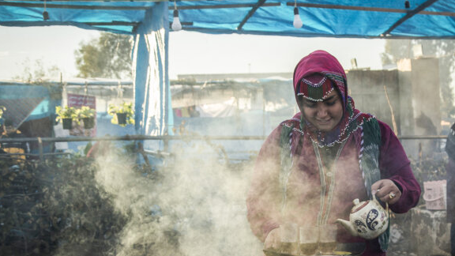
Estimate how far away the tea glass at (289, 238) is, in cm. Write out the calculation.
Endpoints: (292, 223), (291, 253)
Actual span ≈ 13.2 cm
Span in pixels = √((292 − 291)² + (253 − 223)²) = 30 px
Focal length ≈ 420 px
Depth = focal length × actual span ÷ span in pixels = 420 × 13.2 ÷ 30 = 184.8 cm
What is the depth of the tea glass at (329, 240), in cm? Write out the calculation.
Endpoints: (328, 224), (327, 254)
Actual span ≈ 13.3 cm
Span in pixels = √((328 − 327)² + (254 − 224)²) = 30 px
Depth = focal length × actual span ÷ span in pixels = 420 × 13.3 ÷ 30 = 186.2 cm
